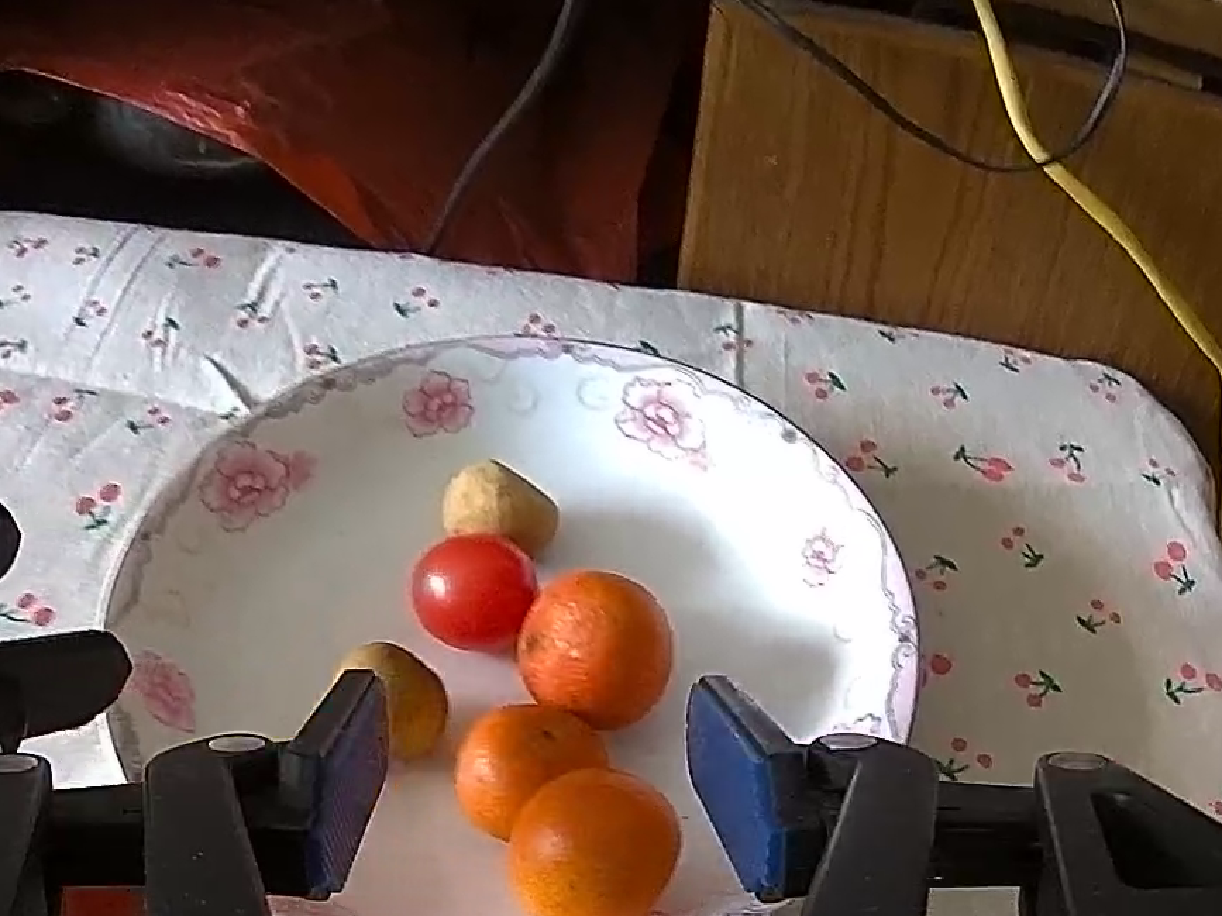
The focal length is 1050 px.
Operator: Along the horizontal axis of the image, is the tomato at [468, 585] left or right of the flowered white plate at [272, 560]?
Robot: Right.
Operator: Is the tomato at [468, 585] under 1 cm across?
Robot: No.
